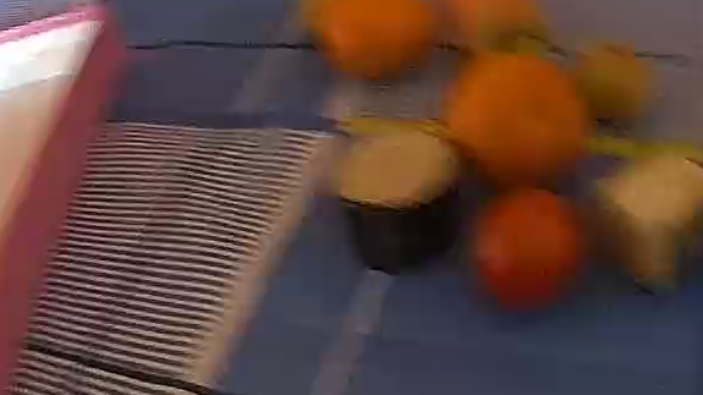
To grasp the red tomato, what opening width is needed? (in cm) Reply in plain English.
Answer: The physical width of the red tomato comes out to 2.9 centimetres.
Could you estimate how far the red tomato is from the camera? (in cm) Reply in plain English.
Answer: The scene depth at the red tomato is 18.2 centimetres.
